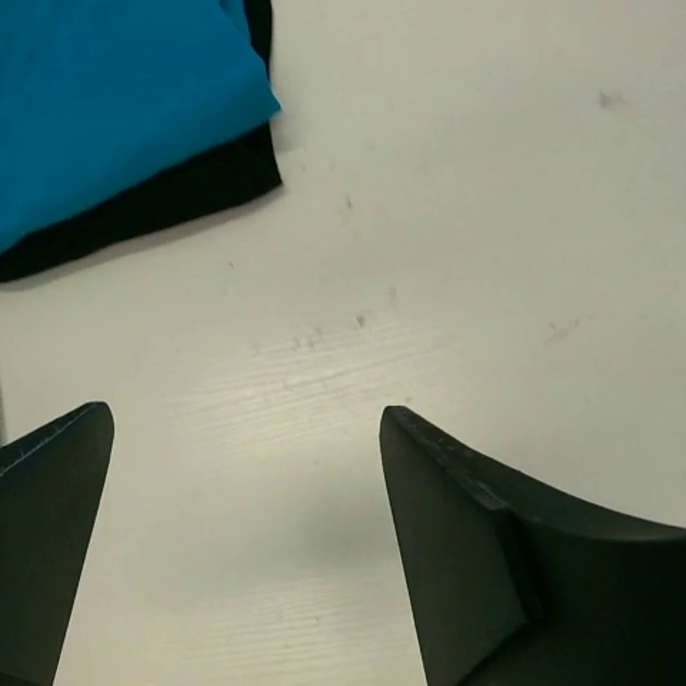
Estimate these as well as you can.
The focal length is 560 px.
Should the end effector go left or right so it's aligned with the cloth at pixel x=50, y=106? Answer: left
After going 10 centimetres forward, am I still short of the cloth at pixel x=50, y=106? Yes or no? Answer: Yes
